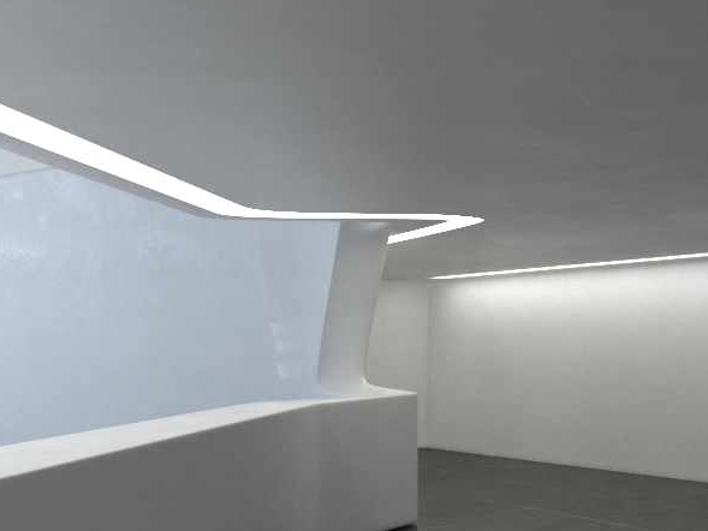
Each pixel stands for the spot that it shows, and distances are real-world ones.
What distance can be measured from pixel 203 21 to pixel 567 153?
4.43 metres

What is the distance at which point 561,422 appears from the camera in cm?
2087

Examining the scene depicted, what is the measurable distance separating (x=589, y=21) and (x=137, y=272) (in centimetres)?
1525

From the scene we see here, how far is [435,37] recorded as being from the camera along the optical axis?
5.36 m

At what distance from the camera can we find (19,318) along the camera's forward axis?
69.0 feet

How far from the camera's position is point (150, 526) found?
23.3 ft

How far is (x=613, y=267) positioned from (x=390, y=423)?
26.9ft

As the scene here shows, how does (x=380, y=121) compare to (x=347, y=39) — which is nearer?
(x=347, y=39)

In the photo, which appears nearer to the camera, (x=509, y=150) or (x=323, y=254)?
(x=509, y=150)

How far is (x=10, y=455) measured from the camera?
6.25m

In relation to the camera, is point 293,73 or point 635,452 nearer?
point 293,73

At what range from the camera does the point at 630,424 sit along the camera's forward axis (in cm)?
1941

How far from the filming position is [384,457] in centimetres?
1315

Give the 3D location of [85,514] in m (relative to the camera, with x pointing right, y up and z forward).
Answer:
(-1.55, -1.44, 6.12)

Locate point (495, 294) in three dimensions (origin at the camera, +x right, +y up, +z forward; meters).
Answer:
(3.03, -0.63, 22.68)

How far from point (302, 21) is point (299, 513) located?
23.7 ft

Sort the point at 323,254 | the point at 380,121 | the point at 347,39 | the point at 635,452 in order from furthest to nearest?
the point at 635,452, the point at 323,254, the point at 380,121, the point at 347,39

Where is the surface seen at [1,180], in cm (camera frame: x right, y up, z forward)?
(-700, 167, 2152)

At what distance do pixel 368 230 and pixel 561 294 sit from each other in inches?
312

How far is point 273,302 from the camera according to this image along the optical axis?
17.6 metres

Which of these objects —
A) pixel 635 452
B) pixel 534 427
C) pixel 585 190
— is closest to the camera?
pixel 585 190

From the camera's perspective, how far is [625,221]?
13.2 metres

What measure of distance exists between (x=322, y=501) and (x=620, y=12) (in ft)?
27.0
